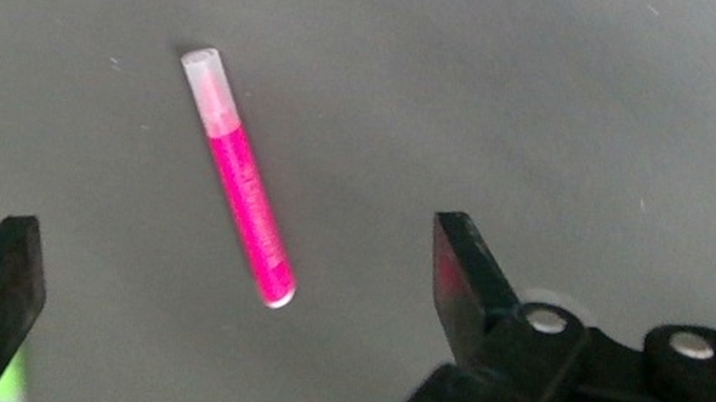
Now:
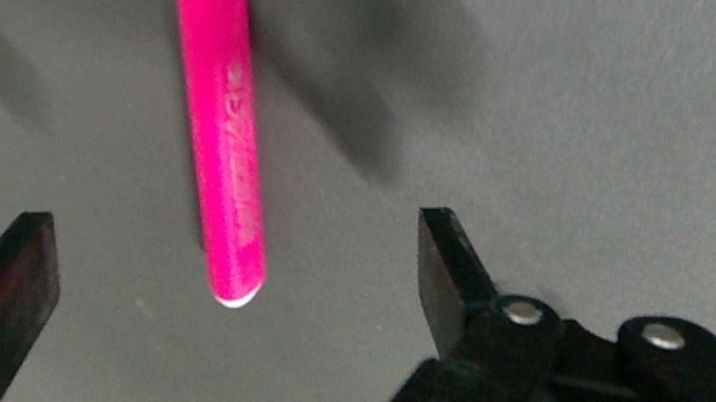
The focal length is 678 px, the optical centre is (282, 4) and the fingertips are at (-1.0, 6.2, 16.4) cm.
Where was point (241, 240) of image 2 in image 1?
[272, 263]
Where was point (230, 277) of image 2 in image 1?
[274, 286]
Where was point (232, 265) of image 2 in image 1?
[273, 278]
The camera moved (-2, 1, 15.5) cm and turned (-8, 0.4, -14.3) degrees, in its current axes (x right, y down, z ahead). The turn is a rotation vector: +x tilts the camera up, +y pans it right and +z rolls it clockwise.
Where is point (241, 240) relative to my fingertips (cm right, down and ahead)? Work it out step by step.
In image 1: (272, 263)
Lens distortion: small
With the camera's turn undone = (272, 263) rotated by (8, -0.4, 14.3) degrees = (218, 150)
Parallax in y = 150 − 240 = -90 px
Pixels from centre = 150 − 4 = 146 px
Depth = (focal length × move down − pixels from centre × move ahead) ÷ parallax = (678 × 1 − 146 × 15.5) ÷ (-90) = (678 − 2263) ÷ (-90) = -1585 ÷ (-90) = 17.6 cm
Right of the camera = (x − centre x) × depth ÷ focal length = (241 − 282) × 17.6 ÷ 678 = -1.1 cm
Down from the camera = (y − centre y) × depth ÷ focal length = (240 − 4) × 17.6 ÷ 678 = 6.1 cm
Offset = (right, down, depth) − fingertips = (-1.1, 6.1, 17.6) − (-1.0, 6.2, 16.4) = (-0.1, -0.1, 1.2) cm
Between the fingers? maybe
